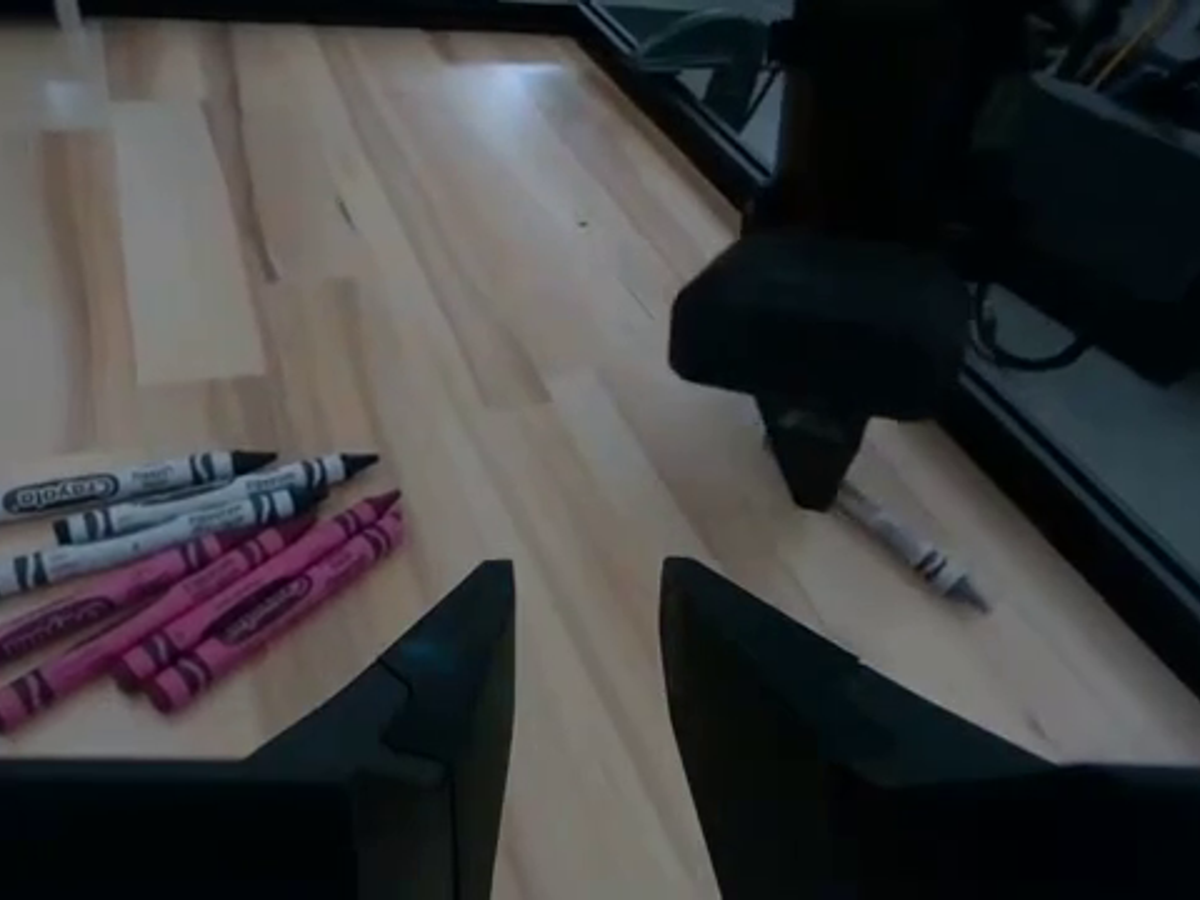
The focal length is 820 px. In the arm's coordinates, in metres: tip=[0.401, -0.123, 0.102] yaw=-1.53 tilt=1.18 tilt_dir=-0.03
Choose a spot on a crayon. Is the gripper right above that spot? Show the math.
Crayon: at (916, 548)
Going straight down, the gripper lands at: (466, 879)
Offset right in the picture ≈ 0.148 m
Offset up in the picture ≈ 0.112 m
Picture right, in the arm's axes = (cos(yaw), sin(yaw)) = (cos(-1.53), sin(-1.53)) = (0.041, -0.999)
Picture up, in the arm's axes = (-sin(yaw), cos(yaw)) = (0.999, 0.041)
Move = offset right × picture right + offset up × picture up = 0.148 × (0.041, -0.999) + 0.112 × (0.999, 0.041) = (0.118, -0.143) m
Goal = tip + move = (0.401, -0.123) + (0.118, -0.143) = (0.519, -0.266) m
Distance to move = √(0.118² + (-0.143)²) = 0.185 m
Lined up (within 0.02 m)? 0.185 ≥ 0.02, so no
